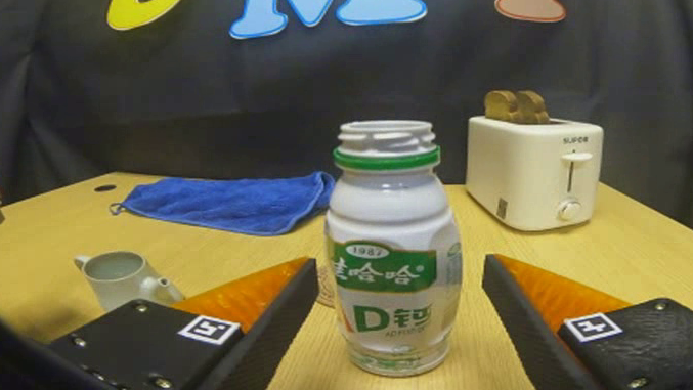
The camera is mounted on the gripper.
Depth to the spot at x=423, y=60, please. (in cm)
44.2 cm
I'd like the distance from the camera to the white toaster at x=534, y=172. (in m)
0.290 m
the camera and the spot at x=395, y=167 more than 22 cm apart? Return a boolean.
False
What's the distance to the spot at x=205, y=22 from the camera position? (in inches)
17.6 in
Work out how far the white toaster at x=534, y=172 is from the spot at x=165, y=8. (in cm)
74.2 cm
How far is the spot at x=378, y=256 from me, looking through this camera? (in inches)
4.6 in
